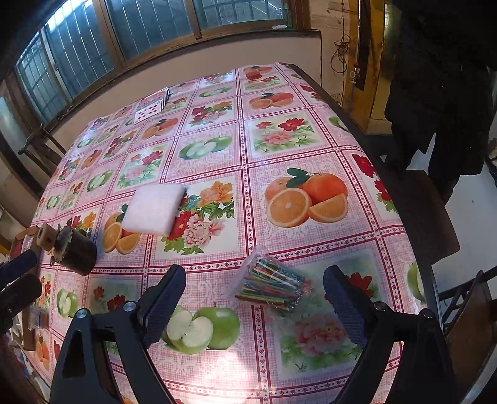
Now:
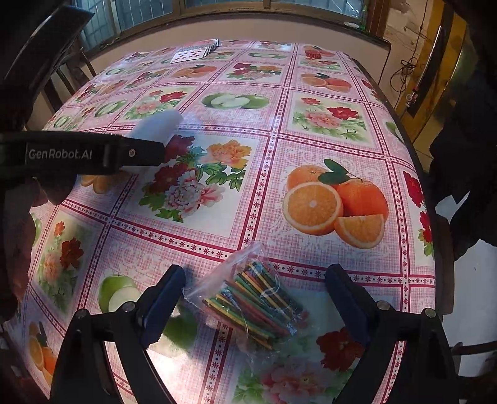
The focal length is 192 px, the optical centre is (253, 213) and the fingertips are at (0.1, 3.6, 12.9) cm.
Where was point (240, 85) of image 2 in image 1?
[204, 131]
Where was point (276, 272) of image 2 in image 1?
[277, 260]
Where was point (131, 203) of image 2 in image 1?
[158, 252]
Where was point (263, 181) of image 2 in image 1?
[248, 205]
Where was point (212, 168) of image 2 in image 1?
[209, 208]
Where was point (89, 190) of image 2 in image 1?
[115, 254]
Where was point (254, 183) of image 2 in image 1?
[242, 208]
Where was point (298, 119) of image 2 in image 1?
[258, 145]
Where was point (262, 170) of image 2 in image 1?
[245, 197]
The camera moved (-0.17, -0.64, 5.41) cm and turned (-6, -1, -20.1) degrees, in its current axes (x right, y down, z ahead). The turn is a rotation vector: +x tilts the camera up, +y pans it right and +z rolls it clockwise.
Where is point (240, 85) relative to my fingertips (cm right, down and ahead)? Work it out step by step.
In image 1: (204, 131)
Lens distortion: too large to triangulate
Estimated depth ≈ 24.3 cm
Right of the camera ≈ -1.9 cm
Down from the camera ≈ -19.4 cm
Offset = (right, down, depth) − fingertips = (-1.9, -19.4, 24.3) − (0.1, 3.6, 12.9) = (-2.0, -23.0, 11.4) cm
Between the fingers? no
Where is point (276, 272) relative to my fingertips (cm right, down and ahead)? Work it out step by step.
In image 1: (277, 260)
Lens distortion: small
With the camera's turn undone = (277, 260) rotated by (6, 1, 20.1) degrees = (266, 245)
Shift in y = 245 − 272 = -27 px
Pixels from centre = 245 − 213 = 32 px
Depth = (focal length × move down − pixels from centre × move ahead) / shift = (192 × (-0.64) − 32 × 5.41) / (-27) = (-122.88 − 173.12) / (-27) = -296 / (-27) = 11.0 cm
Right of the camera = (x − centre x) × depth / focal length = (276 − 253) × 11.0 / 192 = 1.3 cm
Down from the camera = (y − centre y) × depth / focal length = (272 − 213) × 11.0 / 192 = 3.4 cm
Offset = (right, down, depth) − fingertips = (1.3, 3.4, 11.0) − (0.1, 3.6, 12.9) = (1.2, -0.2, -1.9) cm
Between the fingers? yes
